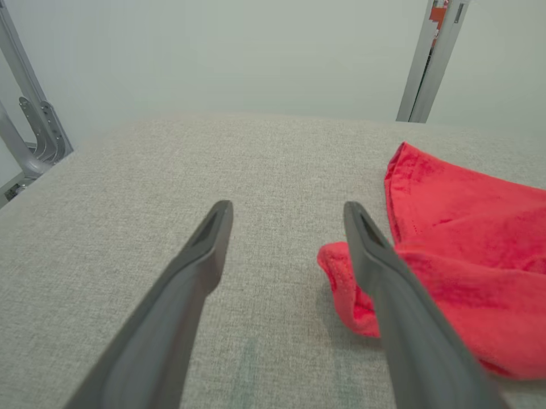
### Am I right that the surface at (358, 350) is closer to the camera than the surface at (170, 213), or not?
yes

### Where along the depth axis is the surface at (113, 289), counting from the camera?
7.3 in

### Is the camera closer to the surface at (166, 323) than to the surface at (466, 292)?
yes

### how far away is the surface at (303, 238) from the camera in this shot
8.2 in

### How far off is the surface at (417, 291) from whoever took this picture?
2.7 in

